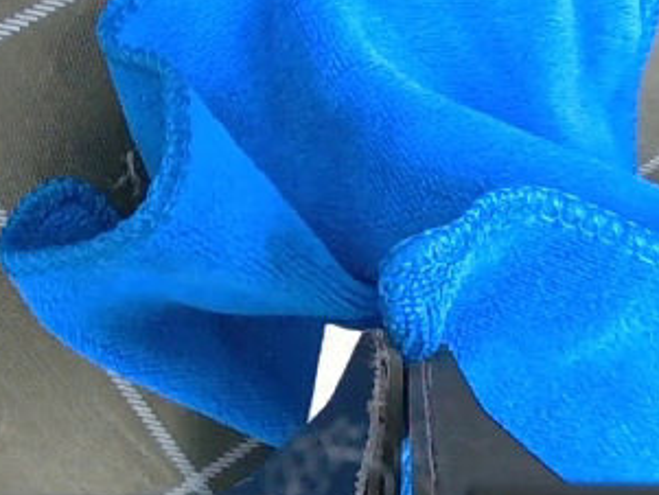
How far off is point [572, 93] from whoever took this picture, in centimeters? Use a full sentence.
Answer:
Measured from the camera, point [572, 93] is 21 cm away.
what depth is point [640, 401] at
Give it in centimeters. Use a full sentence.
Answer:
The estimated depth of point [640, 401] from the camera is 18 cm.
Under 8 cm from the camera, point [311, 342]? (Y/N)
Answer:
N
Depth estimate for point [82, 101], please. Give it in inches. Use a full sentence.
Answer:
In this image, the depth of point [82, 101] is roughly 7 in.
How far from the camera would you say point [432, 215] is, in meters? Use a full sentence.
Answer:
Looking through the camera, point [432, 215] is about 0.16 m away.
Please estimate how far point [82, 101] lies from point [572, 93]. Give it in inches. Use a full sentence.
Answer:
From point [82, 101] to point [572, 93] it is 4 in.
